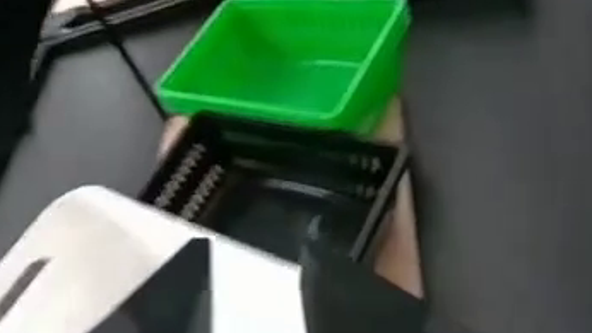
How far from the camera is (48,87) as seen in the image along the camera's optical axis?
0.670m

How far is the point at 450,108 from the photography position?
1.495ft

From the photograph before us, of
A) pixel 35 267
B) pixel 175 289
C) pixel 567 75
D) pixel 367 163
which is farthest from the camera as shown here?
pixel 567 75

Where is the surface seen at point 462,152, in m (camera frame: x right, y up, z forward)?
(0.118, 0.010, 0.426)

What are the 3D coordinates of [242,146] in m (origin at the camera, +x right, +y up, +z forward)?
(-0.040, 0.015, 0.396)

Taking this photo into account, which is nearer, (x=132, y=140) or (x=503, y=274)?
(x=503, y=274)

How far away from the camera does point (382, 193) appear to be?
0.313m

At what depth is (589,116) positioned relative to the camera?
416mm

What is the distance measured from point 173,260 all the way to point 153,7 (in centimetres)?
66.6

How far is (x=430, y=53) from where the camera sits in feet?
1.644

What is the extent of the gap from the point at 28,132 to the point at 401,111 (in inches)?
16.87

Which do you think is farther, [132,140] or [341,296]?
[132,140]

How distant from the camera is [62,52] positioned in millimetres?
718

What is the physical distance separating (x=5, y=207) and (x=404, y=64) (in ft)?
1.382

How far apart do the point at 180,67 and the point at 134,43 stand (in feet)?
0.963

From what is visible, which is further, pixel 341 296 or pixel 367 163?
pixel 367 163

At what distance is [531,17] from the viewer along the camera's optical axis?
493mm

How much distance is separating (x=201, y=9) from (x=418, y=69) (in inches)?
11.79

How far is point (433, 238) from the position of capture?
1.276 ft

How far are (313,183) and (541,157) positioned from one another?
6.08 inches

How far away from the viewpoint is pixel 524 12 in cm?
49.9

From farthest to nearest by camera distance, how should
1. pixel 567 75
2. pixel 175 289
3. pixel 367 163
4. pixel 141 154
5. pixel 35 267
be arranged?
pixel 141 154 → pixel 567 75 → pixel 367 163 → pixel 35 267 → pixel 175 289

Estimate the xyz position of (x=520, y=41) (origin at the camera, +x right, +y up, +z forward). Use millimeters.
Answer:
(178, 101, 479)
